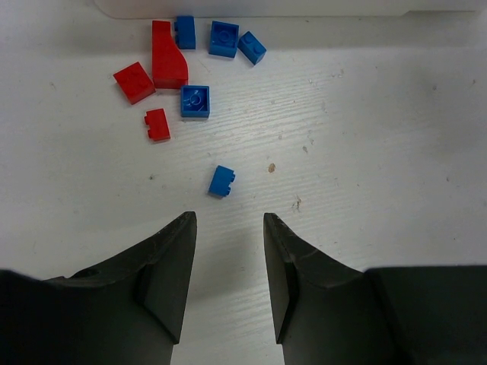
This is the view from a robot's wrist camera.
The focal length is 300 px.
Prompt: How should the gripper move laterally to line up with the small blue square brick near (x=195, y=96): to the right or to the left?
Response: Left

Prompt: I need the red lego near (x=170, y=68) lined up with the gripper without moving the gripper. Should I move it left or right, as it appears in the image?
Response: Right

